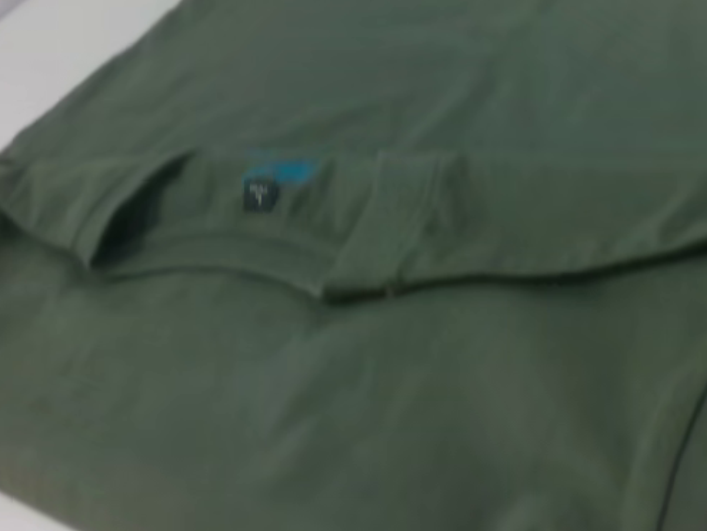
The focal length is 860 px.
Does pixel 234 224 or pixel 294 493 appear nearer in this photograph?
pixel 294 493

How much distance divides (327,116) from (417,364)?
0.661 ft

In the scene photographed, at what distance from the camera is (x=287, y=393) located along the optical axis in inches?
11.57

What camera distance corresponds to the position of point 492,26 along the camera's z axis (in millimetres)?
453

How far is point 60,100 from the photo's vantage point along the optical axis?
2.073ft

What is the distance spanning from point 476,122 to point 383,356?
14.2cm

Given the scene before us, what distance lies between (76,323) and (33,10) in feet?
1.996

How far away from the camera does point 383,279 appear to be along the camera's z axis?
321 millimetres

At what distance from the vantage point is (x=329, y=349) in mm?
303

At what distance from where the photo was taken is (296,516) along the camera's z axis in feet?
0.825

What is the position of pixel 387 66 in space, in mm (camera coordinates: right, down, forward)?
(18, -107, 464)

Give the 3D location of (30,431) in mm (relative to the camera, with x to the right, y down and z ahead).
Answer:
(-122, 63, 337)

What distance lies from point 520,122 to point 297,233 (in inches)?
4.26

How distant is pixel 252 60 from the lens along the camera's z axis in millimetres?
549

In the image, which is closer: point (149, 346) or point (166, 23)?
point (149, 346)

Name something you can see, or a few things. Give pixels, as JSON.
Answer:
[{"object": "shirt", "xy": [493, 380]}]

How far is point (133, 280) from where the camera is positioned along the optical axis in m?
0.397

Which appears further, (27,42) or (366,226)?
(27,42)
